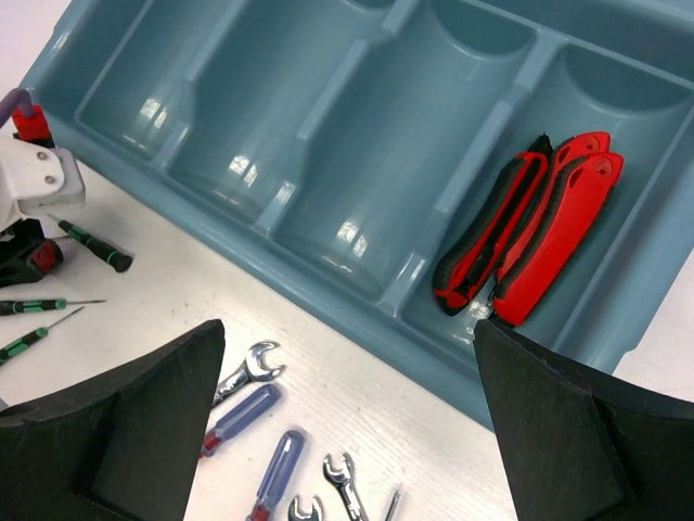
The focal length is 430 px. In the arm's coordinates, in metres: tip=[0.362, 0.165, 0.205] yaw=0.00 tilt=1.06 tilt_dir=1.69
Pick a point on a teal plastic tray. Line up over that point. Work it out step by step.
Teal plastic tray: pixel (326, 140)
Going straight down, the gripper lands at: (390, 340)
Error right in the image ~ -0.051 m
Error up in the image ~ 0.159 m
Image right, in the arm's axes = (cos(yaw), sin(yaw)) = (cos(0.00), sin(0.00)) = (1.000, 0.000)
Image up, in the arm's axes = (-sin(yaw), cos(yaw)) = (0.000, 1.000)
Move = error right * image right + error up * image up = -0.051 * (1.000, 0.000) + 0.159 * (0.000, 1.000) = (-0.051, 0.159) m
Goal = tip + move = (0.362, 0.165) + (-0.051, 0.159) = (0.311, 0.324) m
Distance to move = sqrt((-0.051)**2 + 0.159**2) = 0.167 m
Already lined up (within 0.02 m)? 0.167 >= 0.02, so no
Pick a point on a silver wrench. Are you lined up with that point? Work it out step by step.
Silver wrench: pixel (252, 371)
Going straight down, the gripper lands at: (390, 340)
Error right in the image ~ -0.134 m
Error up in the image ~ -0.023 m
Image right, in the arm's axes = (cos(yaw), sin(yaw)) = (cos(0.00), sin(0.00)) = (1.000, 0.000)
Image up, in the arm's axes = (-sin(yaw), cos(yaw)) = (0.000, 1.000)
Move = error right * image right + error up * image up = -0.134 * (1.000, 0.000) + (-0.023) * (0.000, 1.000) = (-0.134, -0.023) m
Goal = tip + move = (0.362, 0.165) + (-0.134, -0.023) = (0.228, 0.142) m
Distance to move = sqrt((-0.134)**2 + (-0.023)**2) = 0.136 m
Lined up (within 0.02 m)? 0.136 >= 0.02, so no
